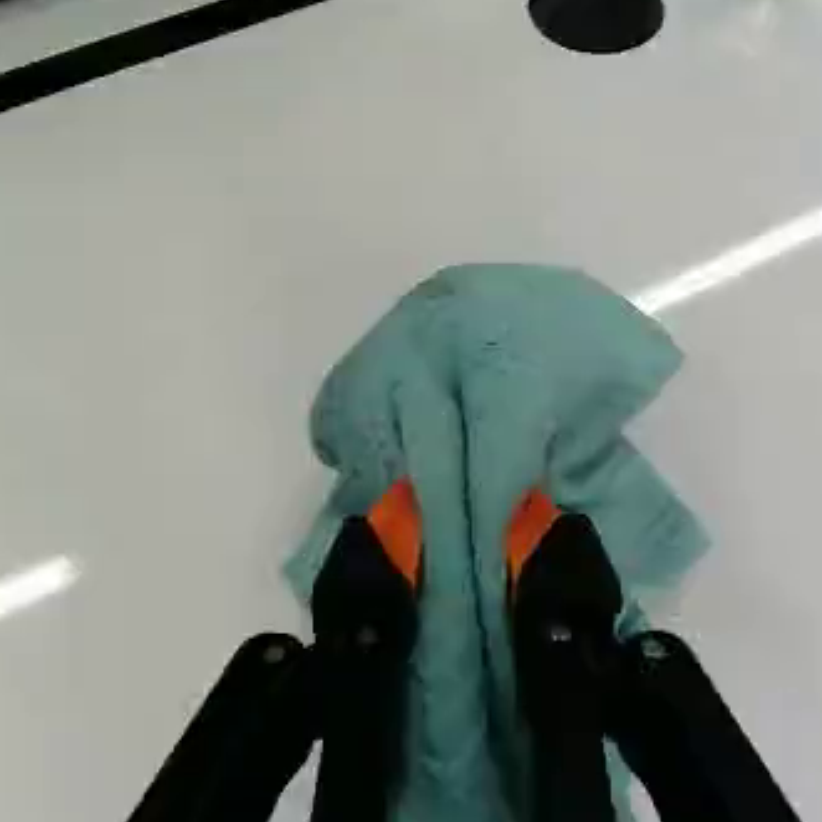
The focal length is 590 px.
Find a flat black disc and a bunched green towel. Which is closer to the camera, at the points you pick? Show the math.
Flat black disc: pixel (599, 8), depth ≈ 39.8 cm
Bunched green towel: pixel (507, 378), depth ≈ 14.7 cm
Depths: 14.7 < 39.8
Answer: bunched green towel
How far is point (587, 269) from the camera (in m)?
0.315
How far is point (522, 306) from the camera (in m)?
0.158
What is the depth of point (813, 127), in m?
0.356
